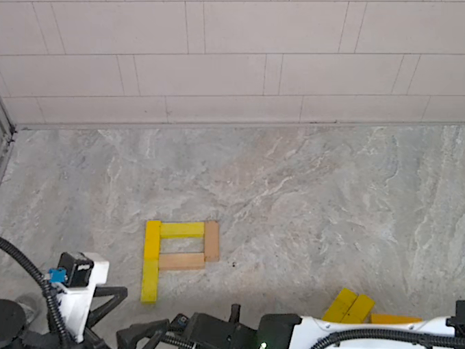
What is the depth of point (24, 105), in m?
1.202
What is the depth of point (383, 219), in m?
1.063
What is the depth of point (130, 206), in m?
1.080
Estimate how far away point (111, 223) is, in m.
1.050
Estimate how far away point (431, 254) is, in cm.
100.8
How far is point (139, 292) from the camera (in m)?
0.942
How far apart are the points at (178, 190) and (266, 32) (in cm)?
38.9
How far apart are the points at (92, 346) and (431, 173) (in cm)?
87.1
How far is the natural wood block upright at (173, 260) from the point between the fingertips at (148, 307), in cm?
35.2
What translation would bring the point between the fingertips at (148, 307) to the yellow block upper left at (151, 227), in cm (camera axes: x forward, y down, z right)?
39.0, -5.3, -5.4
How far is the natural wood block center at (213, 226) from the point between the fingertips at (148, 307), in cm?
40.5
